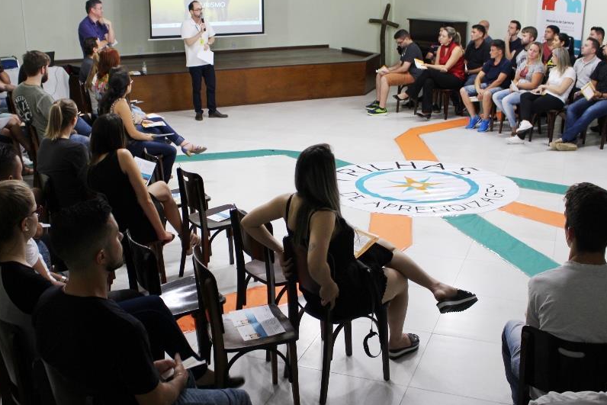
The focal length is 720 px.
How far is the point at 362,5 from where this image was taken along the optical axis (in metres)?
13.7

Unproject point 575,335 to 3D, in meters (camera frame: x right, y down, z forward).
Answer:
(0.97, 0.47, 2.59)

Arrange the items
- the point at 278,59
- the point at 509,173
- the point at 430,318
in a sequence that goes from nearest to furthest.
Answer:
the point at 430,318
the point at 509,173
the point at 278,59

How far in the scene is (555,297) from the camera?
8.67 feet

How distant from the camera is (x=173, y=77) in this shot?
424 inches

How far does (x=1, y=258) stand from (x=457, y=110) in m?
8.26

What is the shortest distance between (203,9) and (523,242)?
27.0 ft

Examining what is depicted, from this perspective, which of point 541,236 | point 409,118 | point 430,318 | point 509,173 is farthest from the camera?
point 409,118

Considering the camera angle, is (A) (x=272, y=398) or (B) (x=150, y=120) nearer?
(A) (x=272, y=398)

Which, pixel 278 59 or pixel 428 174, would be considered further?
pixel 278 59

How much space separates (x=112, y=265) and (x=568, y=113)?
708 centimetres

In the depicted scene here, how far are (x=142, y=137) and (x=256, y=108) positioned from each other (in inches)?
199

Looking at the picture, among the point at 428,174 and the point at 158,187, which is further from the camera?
the point at 428,174

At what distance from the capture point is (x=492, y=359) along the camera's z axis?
381cm

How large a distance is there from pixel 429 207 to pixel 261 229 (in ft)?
9.53

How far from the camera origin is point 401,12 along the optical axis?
13721mm

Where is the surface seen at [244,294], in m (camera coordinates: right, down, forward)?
(-0.33, 0.52, 4.09)

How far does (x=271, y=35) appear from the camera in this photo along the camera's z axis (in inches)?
519

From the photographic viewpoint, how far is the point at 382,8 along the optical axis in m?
13.9

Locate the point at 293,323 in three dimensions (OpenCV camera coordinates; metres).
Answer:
(-0.05, 0.61, 3.65)

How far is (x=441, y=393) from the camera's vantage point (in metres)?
3.50

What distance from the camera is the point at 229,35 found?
492 inches

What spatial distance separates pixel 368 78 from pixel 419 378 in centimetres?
891
